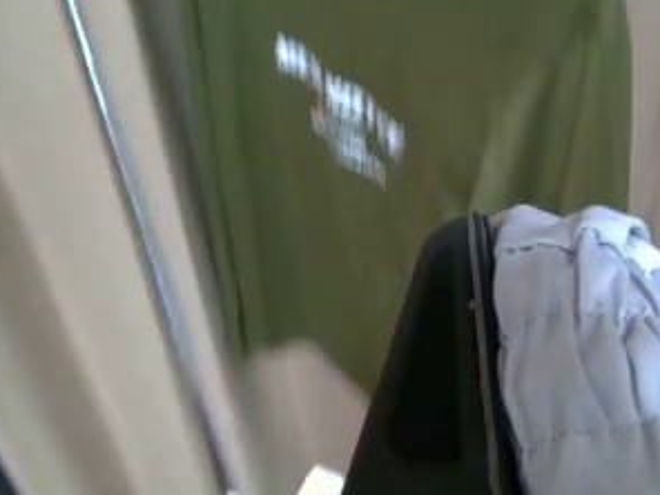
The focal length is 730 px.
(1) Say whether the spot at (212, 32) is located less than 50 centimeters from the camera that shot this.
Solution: no
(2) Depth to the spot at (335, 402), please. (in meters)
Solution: 1.03
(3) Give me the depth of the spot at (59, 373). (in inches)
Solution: 37
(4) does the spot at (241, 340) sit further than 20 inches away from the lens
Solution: yes
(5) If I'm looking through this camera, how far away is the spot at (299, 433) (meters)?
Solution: 1.08
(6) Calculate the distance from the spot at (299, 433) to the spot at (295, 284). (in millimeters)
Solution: 366
